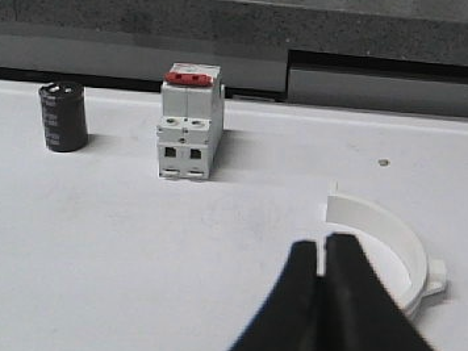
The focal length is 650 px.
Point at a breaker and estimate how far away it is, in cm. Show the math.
Position in the image: (191, 90)
Endpoints: (187, 177), (192, 64)
Apparent size = √((192 − 187)² + (177 − 64)²) = 113 px
True size ≈ 8.2 cm
Depth = focal length × true size / apparent size = 650 × 8.2 / 113 = 47.2 cm
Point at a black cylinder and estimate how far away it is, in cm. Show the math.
Position in the image: (62, 99)
Endpoints: (60, 81), (67, 152)
Apparent size = √((67 − 60)² + (152 − 81)²) = 71 px
True size ≈ 5.4 cm
Depth = focal length × true size / apparent size = 650 × 5.4 / 71 = 49.4 cm
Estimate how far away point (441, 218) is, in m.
0.453
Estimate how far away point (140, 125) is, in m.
0.535
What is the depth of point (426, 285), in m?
0.370
